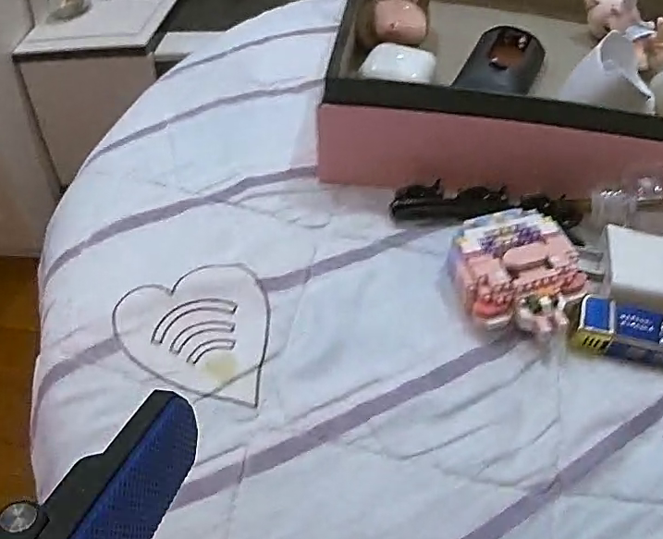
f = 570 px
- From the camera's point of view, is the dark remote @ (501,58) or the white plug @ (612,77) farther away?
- the dark remote
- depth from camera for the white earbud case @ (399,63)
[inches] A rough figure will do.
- 12 in
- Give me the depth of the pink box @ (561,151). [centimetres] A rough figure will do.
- 24 cm
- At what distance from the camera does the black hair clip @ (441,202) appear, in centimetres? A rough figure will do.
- 26 cm
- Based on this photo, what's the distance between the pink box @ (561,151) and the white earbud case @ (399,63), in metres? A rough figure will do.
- 0.11 m
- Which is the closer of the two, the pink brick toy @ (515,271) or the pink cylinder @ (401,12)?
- the pink brick toy
